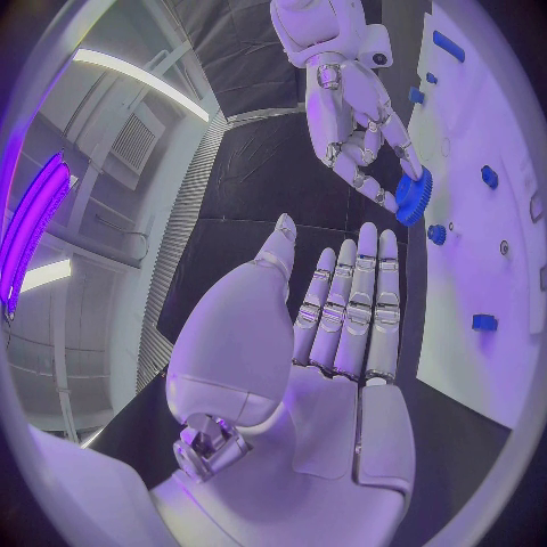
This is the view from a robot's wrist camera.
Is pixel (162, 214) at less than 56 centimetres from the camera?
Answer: no
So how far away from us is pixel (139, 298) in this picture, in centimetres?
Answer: Approximately 105.3 centimetres.
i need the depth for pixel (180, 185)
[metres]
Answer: About 1.190 metres.
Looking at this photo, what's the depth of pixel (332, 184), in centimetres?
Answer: About 68.8 centimetres.
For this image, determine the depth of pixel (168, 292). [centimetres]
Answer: 91.1 centimetres.
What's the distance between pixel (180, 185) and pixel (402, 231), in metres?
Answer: Just about 1.672 metres.
